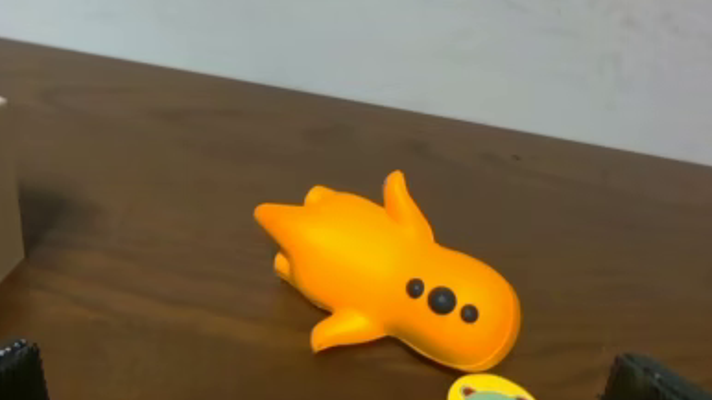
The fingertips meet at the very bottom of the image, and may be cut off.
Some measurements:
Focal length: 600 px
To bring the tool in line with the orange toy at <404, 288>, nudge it right.
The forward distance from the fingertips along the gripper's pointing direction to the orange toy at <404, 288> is 18.0 centimetres.
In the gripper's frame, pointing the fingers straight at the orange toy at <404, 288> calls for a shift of 4.2 centimetres to the right and 10.7 centimetres down.
